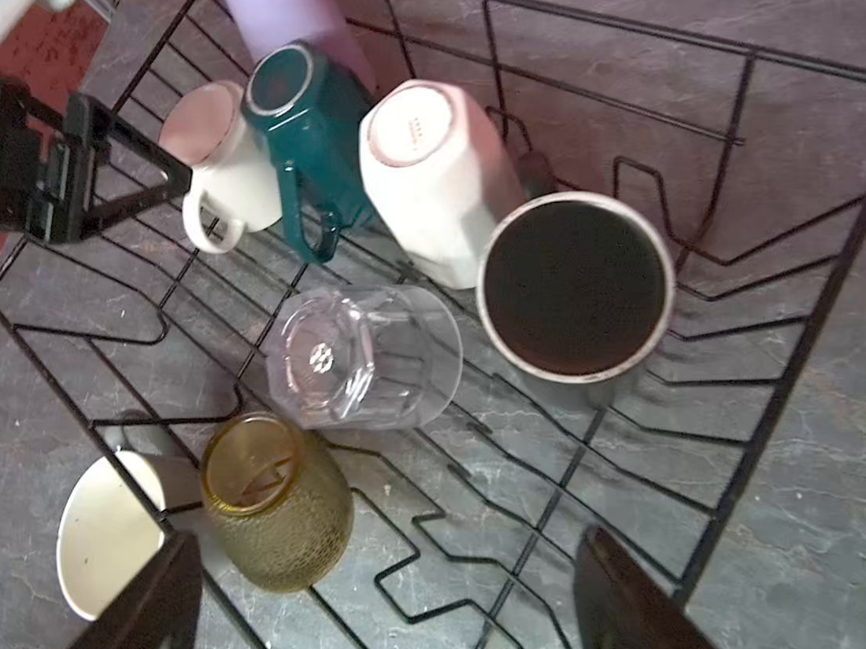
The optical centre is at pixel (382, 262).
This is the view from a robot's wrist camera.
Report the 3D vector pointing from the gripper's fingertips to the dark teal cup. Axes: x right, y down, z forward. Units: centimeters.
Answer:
(-4.0, -13.4, 20.9)
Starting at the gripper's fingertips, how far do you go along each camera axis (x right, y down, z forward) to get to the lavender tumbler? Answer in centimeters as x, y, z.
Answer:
(-6.4, -21.0, 25.8)
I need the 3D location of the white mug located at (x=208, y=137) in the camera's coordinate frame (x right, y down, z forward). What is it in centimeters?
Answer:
(-12.0, -8.1, 37.3)
